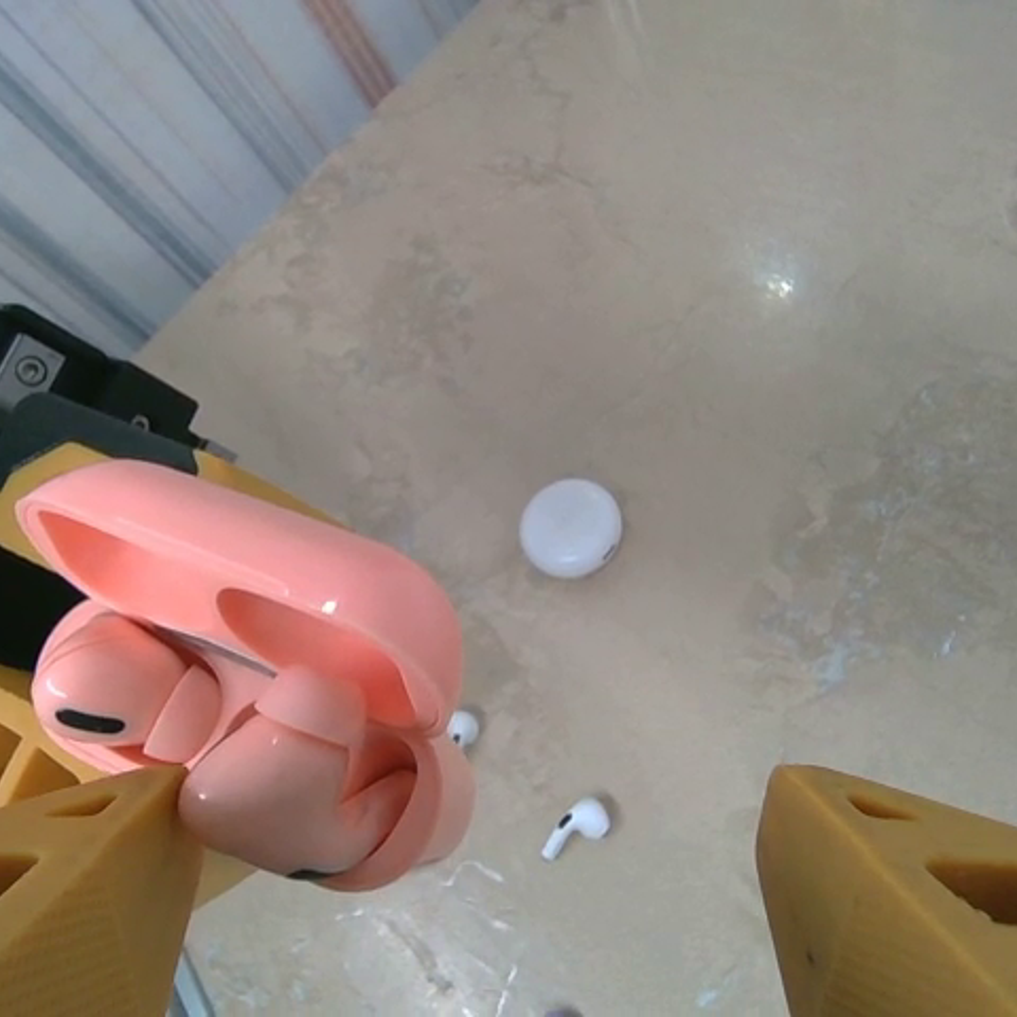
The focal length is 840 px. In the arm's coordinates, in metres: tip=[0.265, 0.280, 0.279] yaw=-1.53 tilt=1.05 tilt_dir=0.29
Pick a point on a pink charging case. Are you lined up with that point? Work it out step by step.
Pink charging case: pixel (251, 645)
Spot straight below the gripper: (773, 937)
Offset right in the picture: about -0.022 m
Offset up in the picture: about 0.017 m
Picture right, in the arm's axes = (cos(yaw), sin(yaw)) = (cos(-1.53), sin(-1.53)) = (0.041, -0.999)
Picture up, in the arm's axes = (-sin(yaw), cos(yaw)) = (0.999, 0.041)
Move = offset right * picture right + offset up * picture up = -0.022 * (0.041, -0.999) + 0.017 * (0.999, 0.041) = (0.016, 0.023) m
Target = tip + move = (0.265, 0.280) + (0.016, 0.023) = (0.281, 0.303) m
Distance to move = sqrt(0.016^2 + 0.023^2) = 0.028 m
Lined up (within 0.02 m)? 0.028 >= 0.02, so no
